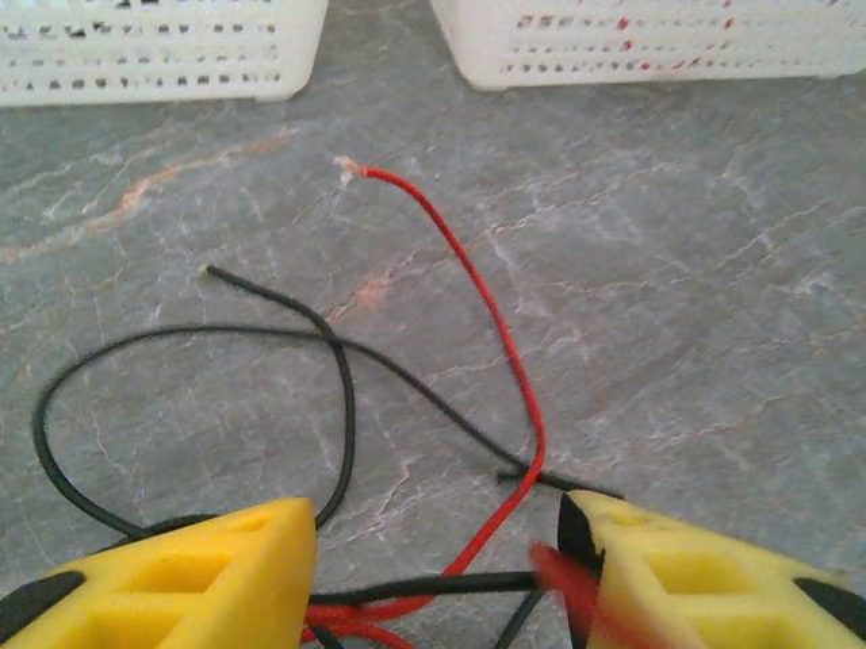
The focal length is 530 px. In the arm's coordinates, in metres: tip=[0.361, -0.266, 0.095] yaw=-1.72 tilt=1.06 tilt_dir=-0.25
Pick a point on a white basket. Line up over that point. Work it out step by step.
White basket: pixel (68, 50)
Going straight down, the gripper lands at: (393, 587)
Gap right in the image ≈ -0.143 m
Gap up in the image ≈ 0.191 m
Image right, in the arm's axes = (cos(yaw), sin(yaw)) = (cos(-1.72), sin(-1.72)) = (-0.149, -0.989)
Image up, in the arm's axes = (-sin(yaw), cos(yaw)) = (0.989, -0.149)
Move = gap right × image right + gap up × image up = -0.143 × (-0.149, -0.989) + 0.191 × (0.989, -0.149) = (0.210, 0.113) m
Goal = tip + move = (0.361, -0.266) + (0.210, 0.113) = (0.571, -0.153) m
Distance to move = √(0.210² + 0.113²) = 0.238 m
Lined up already (within 0.02 m)? 0.238 ≥ 0.02, so no
